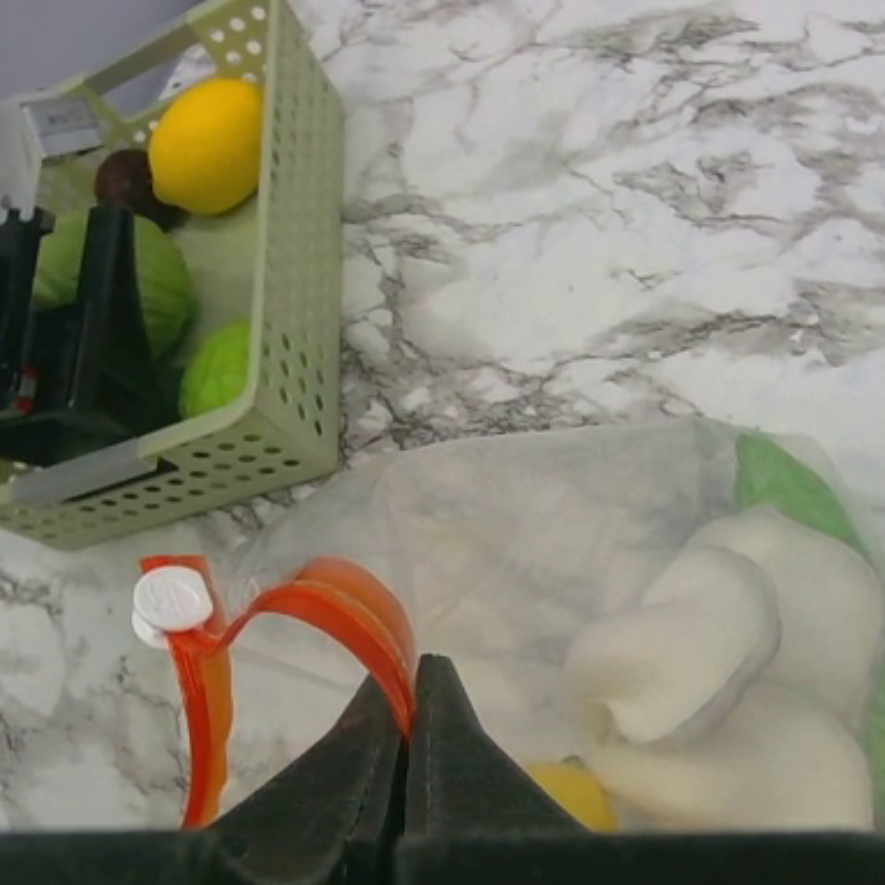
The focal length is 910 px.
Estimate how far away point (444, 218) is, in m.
0.489
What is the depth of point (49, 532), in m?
0.485
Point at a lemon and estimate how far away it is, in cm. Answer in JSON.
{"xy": [209, 132], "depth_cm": 52.2}
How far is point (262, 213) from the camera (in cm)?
42.6
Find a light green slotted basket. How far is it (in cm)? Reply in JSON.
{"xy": [266, 259], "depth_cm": 41.8}
